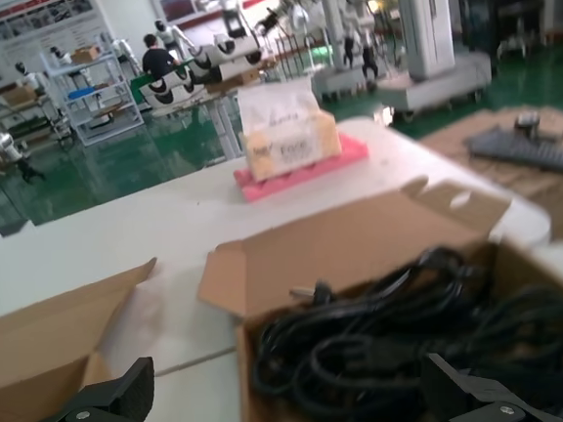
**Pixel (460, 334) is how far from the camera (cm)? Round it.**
Roughly 29 centimeters

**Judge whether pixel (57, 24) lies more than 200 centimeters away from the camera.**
Yes

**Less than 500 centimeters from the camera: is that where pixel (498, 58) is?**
Yes

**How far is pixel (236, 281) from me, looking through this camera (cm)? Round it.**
Roughly 42 centimeters

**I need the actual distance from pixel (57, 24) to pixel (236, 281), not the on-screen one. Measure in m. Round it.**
Roughly 5.75 meters

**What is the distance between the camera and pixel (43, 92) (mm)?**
Roughly 4928 millimeters

